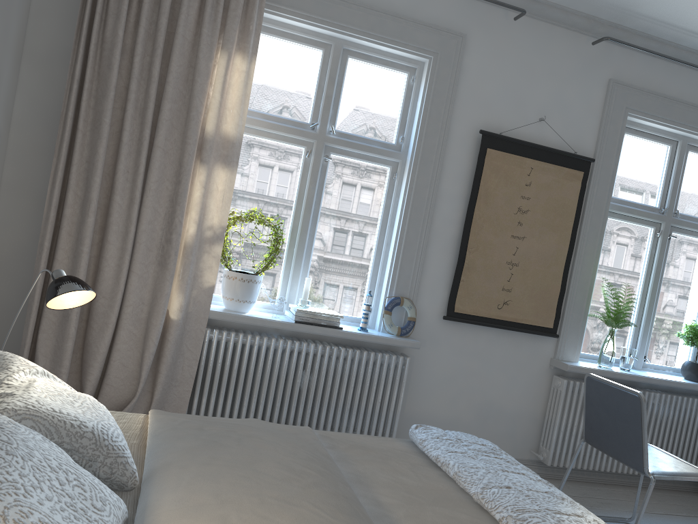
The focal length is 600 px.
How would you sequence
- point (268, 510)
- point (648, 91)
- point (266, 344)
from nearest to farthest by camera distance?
point (268, 510), point (266, 344), point (648, 91)

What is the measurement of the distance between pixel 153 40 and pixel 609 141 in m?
2.73

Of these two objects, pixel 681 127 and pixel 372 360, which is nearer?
pixel 372 360

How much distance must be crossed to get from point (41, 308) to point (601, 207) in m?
3.24

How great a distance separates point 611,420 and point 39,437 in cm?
258

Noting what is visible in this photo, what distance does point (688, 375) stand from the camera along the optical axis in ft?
13.1

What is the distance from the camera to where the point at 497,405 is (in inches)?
148

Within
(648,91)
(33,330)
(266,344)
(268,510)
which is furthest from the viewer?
(648,91)

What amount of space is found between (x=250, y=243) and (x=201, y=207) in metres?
0.42

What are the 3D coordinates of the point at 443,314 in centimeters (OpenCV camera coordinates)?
(57, 25, 362)

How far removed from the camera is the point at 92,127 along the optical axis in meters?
2.85

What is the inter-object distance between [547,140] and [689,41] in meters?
1.06

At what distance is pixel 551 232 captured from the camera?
3.71m

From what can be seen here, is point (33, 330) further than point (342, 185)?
No

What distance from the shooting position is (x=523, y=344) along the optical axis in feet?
12.4

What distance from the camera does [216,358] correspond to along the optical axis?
3.30m

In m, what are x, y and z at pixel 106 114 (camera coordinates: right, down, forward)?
(-1.12, -0.73, 2.80)

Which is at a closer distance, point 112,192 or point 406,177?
point 112,192

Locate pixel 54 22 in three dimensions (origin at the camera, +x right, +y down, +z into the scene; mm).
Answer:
(-1448, -1231, 2976)

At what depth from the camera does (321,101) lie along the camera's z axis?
135 inches

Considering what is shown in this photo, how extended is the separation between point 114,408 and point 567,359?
268 cm

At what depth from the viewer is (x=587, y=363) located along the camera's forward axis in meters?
3.92

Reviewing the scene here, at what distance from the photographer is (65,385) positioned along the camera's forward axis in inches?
65.9
